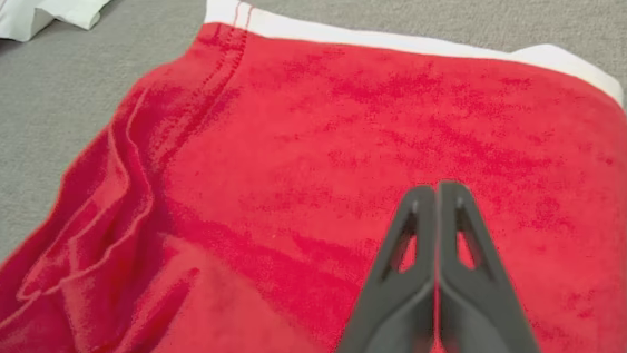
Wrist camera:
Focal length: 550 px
how far away is the surface at (x=405, y=21) from the surface at (x=91, y=264)

173 millimeters

how far away is the surface at (x=23, y=216) from the surface at (x=111, y=68)

106 millimeters

how far away is the surface at (x=609, y=23) from the surface at (x=47, y=336)

223 millimeters

